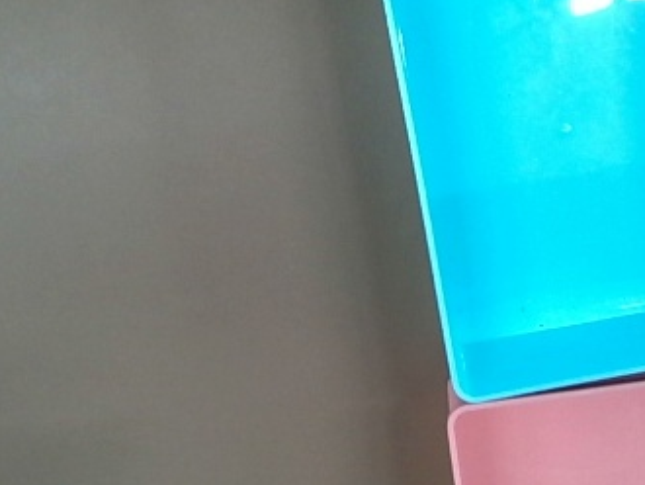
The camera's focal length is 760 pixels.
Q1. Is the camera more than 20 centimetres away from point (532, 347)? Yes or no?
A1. yes

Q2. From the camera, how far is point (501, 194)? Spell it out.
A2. fifty-seven centimetres

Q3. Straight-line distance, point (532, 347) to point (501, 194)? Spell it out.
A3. twelve centimetres

